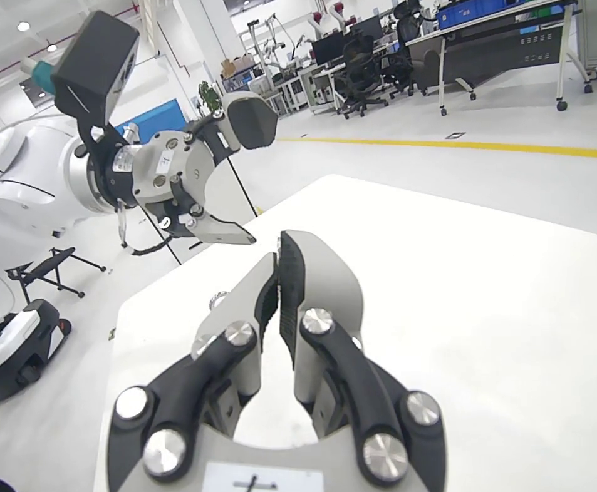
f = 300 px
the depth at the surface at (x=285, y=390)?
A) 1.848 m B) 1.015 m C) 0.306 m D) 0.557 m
C

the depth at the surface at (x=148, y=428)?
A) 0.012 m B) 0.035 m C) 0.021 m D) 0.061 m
D

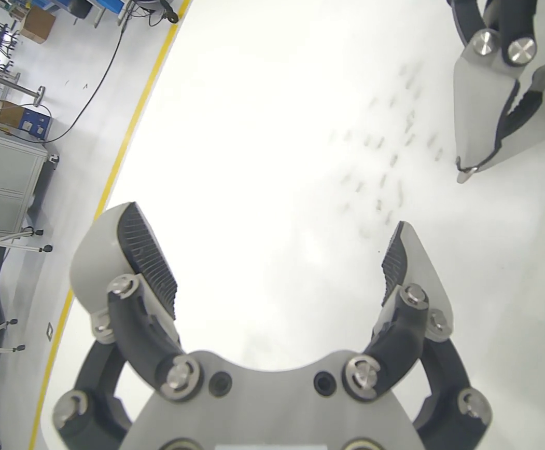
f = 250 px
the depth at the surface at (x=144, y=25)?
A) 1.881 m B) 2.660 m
A

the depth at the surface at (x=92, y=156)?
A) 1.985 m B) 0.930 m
A

